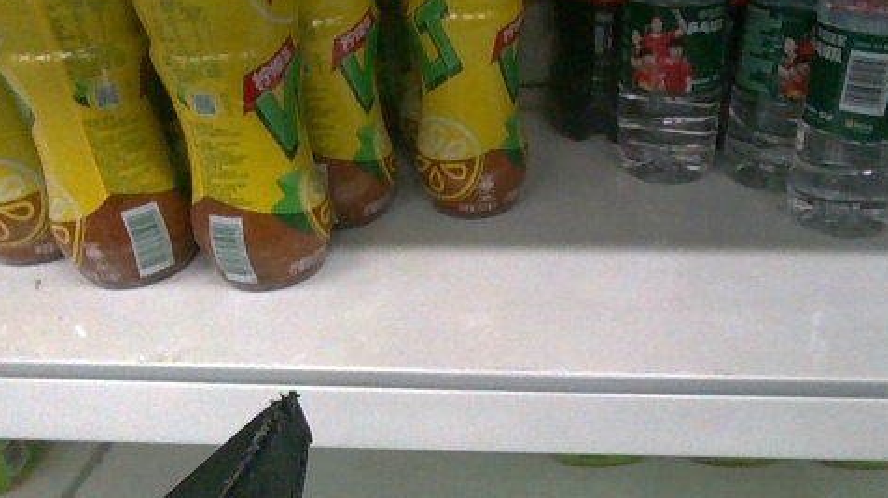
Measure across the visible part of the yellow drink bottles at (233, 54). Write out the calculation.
Real span: about 6.0 cm
Edges: (158, 74), (297, 38)
Apparent span = sqrt((297 - 158)^2 + (74 - 38)^2) = 144 px
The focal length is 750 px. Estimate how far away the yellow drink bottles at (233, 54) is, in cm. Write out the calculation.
Distance = focal length * real span / apparent span = 750 * 6.0 / 144 = 31.2 cm
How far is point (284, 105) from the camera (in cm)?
34.0
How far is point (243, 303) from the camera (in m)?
0.369
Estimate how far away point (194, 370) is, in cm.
32.8
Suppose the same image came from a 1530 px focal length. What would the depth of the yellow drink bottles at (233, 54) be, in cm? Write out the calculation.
Distance = focal length * real span / apparent span = 1530 * 6.0 / 144 = 63.8 cm
